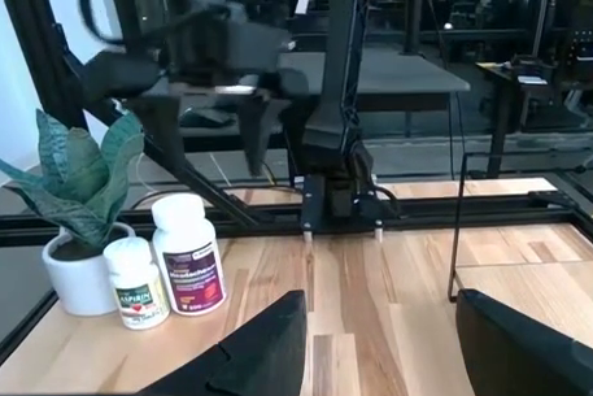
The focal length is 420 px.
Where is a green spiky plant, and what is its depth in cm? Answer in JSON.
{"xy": [75, 195], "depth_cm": 43.9}
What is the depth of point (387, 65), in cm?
116.8
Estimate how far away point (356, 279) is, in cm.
54.0
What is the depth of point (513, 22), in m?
3.22
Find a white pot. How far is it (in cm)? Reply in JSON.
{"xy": [78, 277], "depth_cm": 46.1}
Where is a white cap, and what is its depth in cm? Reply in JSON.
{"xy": [127, 253], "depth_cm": 43.0}
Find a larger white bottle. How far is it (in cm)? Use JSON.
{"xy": [186, 246], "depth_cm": 43.5}
